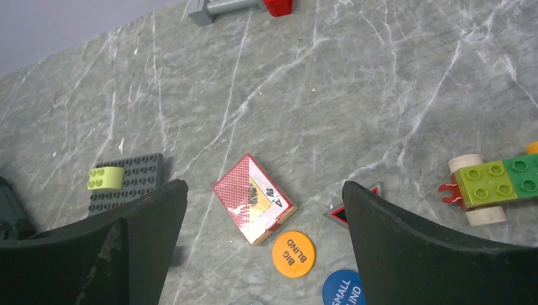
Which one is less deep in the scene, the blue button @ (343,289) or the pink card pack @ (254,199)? Between the pink card pack @ (254,199) and the blue button @ (343,289), the nearer to the camera turns out to be the blue button.
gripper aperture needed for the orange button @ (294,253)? The orange button @ (294,253) is roughly 49 mm across.
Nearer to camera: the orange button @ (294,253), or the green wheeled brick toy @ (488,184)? Checking the orange button @ (294,253) against the green wheeled brick toy @ (488,184), the one with less depth is the green wheeled brick toy.
